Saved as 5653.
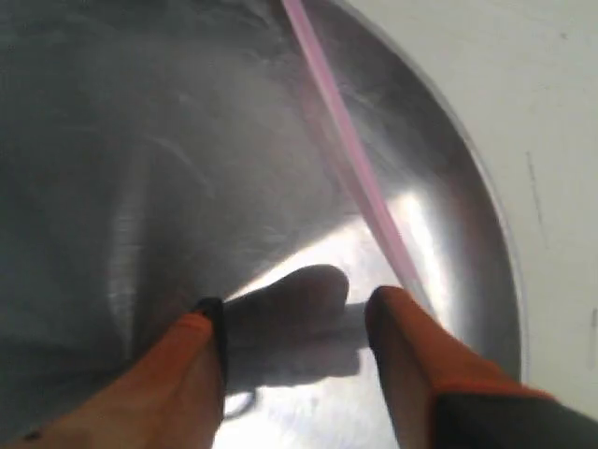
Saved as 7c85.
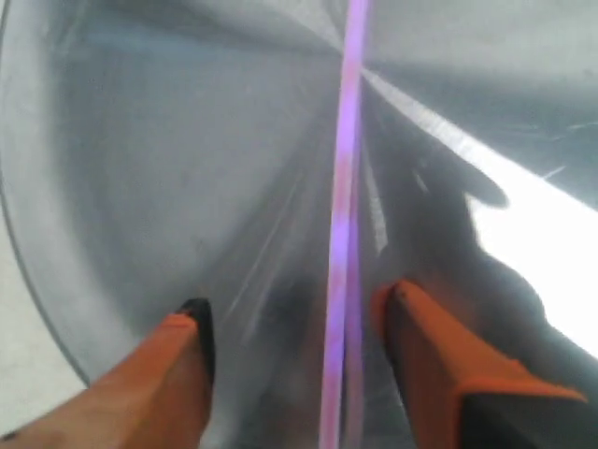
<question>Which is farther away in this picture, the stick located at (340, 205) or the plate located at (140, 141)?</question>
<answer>plate</answer>
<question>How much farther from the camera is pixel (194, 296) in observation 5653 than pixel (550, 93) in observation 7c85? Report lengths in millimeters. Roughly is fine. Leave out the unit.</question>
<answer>22</answer>
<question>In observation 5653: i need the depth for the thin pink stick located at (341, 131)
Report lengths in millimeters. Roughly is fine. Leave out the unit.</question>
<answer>160</answer>
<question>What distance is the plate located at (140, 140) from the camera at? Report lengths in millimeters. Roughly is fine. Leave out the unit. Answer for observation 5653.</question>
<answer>145</answer>
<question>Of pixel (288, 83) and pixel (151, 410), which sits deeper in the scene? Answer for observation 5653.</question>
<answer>pixel (288, 83)</answer>
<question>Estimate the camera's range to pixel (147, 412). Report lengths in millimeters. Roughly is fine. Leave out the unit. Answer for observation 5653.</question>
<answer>66</answer>
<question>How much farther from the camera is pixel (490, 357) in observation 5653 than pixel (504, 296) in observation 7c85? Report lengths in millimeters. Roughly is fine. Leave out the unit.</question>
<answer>44</answer>
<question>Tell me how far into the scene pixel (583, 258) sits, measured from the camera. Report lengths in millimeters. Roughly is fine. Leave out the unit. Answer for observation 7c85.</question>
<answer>118</answer>
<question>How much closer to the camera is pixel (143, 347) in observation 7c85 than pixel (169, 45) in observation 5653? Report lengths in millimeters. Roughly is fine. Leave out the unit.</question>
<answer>61</answer>
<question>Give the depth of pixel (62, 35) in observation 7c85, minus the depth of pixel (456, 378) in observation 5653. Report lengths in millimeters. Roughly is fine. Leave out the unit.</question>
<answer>98</answer>
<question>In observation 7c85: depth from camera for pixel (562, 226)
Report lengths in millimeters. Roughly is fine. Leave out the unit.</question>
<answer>121</answer>
